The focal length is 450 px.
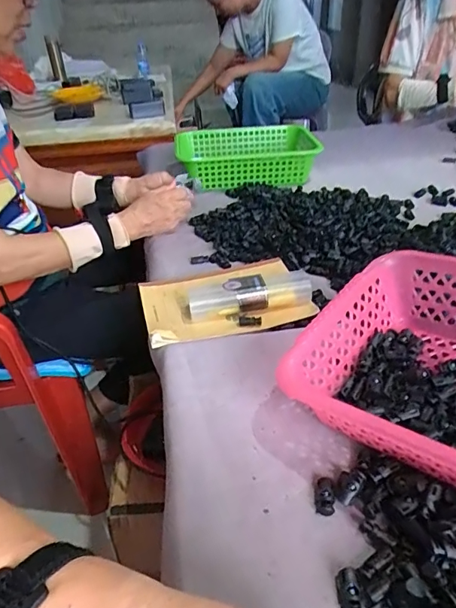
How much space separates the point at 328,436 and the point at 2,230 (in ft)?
1.745

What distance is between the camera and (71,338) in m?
0.832

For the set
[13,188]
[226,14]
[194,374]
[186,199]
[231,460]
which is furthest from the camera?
[226,14]

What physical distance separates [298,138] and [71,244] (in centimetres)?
58.6

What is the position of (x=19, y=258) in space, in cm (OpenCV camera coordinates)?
(-30.1, -6.6, 65.5)

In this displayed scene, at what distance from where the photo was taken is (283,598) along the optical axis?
0.303m

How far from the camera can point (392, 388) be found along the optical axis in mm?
414

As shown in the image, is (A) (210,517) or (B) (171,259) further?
(B) (171,259)

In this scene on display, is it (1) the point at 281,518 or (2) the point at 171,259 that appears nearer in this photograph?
(1) the point at 281,518

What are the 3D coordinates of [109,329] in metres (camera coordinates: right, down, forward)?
(-0.221, 0.047, 0.847)

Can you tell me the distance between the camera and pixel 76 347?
0.846m

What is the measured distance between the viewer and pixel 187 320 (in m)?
0.571

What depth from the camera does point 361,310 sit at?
45.2 centimetres

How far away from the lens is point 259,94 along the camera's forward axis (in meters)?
2.093

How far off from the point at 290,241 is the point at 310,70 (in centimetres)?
182.2

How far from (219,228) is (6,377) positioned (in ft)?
1.484

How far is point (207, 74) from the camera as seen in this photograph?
2.288m

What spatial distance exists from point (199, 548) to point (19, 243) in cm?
51.3

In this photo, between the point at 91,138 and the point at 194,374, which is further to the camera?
the point at 91,138

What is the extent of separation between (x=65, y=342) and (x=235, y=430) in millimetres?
518

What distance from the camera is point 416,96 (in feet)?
4.125

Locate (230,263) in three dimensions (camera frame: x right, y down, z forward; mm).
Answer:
(4, -62, 697)

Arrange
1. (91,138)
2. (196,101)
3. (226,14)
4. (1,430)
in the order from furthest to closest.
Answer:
1. (196,101)
2. (226,14)
3. (91,138)
4. (1,430)
